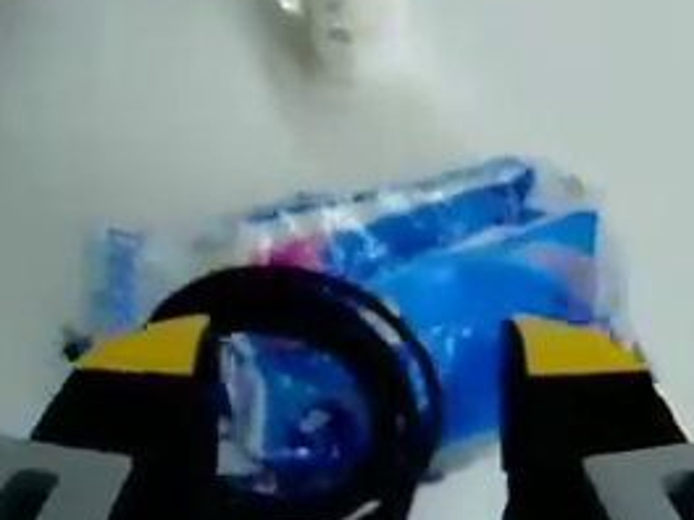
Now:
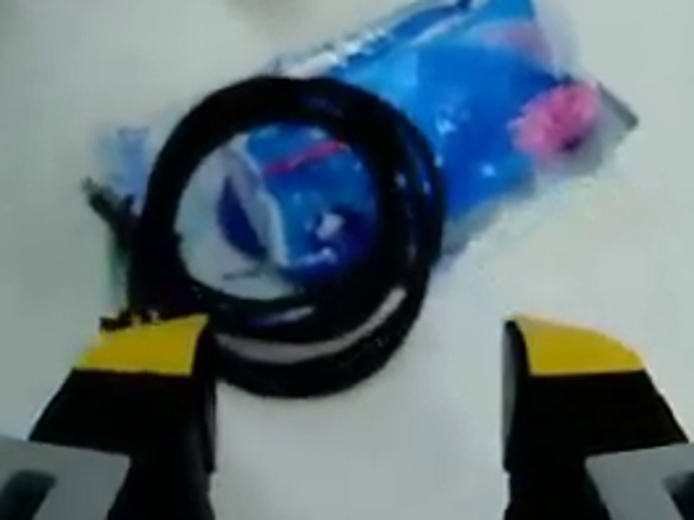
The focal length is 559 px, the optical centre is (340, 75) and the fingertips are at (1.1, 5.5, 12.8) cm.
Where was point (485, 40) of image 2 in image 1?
[531, 262]
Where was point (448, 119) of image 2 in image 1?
[464, 337]
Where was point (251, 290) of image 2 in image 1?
[228, 461]
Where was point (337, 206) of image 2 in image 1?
[328, 401]
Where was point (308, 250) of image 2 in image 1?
[289, 444]
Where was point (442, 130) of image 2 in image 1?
[455, 347]
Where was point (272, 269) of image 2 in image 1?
[247, 454]
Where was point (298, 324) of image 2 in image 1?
[274, 513]
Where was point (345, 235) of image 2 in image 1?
[331, 434]
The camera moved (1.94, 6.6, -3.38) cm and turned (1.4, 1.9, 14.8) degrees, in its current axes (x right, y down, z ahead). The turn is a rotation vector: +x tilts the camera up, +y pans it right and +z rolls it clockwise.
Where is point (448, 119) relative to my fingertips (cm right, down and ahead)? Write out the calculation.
Match in image 1: (464, 337)
Lens distortion: too large to triangulate
Depth by eye ≈ 20.7 cm
Right of the camera = (x - centre x) * depth / focal length = (448 - 340) * 20.7 / 559 = 4.0 cm
Down from the camera = (y - centre y) * depth / focal length = (119 - 75) * 20.7 / 559 = 1.6 cm
Offset = (right, down, depth) - fingertips = (4.0, 1.6, 20.7) - (1.1, 5.5, 12.8) = (2.9, -3.9, 7.9) cm
Is that point where the fingertips would close? no
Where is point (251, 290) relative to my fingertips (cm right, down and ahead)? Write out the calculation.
Match in image 1: (228, 461)
Lens distortion: too large to triangulate
Depth by eye ≈ 18.7 cm
Right of the camera ≈ -3.2 cm
Down from the camera ≈ 7.7 cm
Offset = (right, down, depth) - fingertips = (-3.2, 7.7, 18.7) - (1.1, 5.5, 12.8) = (-4.3, 2.2, 5.9) cm
Is that point where the fingertips would close? no
